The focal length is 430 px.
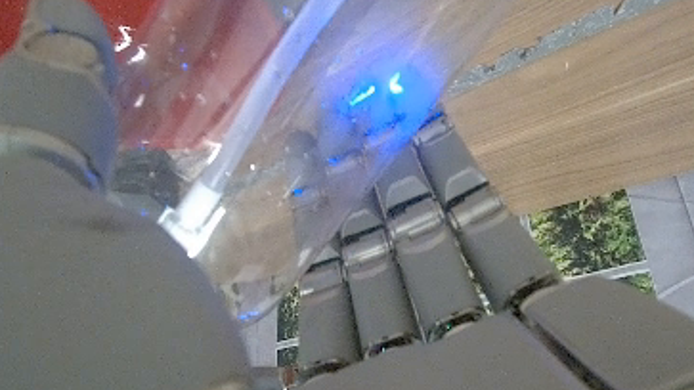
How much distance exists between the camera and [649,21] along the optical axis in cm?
28.3

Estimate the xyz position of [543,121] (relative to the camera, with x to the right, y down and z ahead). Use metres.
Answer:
(0.174, -0.058, 0.374)

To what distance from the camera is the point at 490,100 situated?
1.152 ft

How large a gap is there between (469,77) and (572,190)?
23.8 cm

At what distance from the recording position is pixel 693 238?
42.0 cm

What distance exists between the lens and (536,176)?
1.494ft

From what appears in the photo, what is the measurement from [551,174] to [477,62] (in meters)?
0.197

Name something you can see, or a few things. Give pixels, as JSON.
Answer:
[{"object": "bottle", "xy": [329, 10]}]

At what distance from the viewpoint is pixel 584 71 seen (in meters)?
0.323

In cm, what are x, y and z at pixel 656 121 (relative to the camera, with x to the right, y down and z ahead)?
(27.6, -5.9, 37.1)

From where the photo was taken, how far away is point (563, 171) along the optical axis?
44.4cm

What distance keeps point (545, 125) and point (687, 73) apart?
0.105 meters

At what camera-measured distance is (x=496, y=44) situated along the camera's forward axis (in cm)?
30.1

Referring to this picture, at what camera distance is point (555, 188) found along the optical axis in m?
0.477
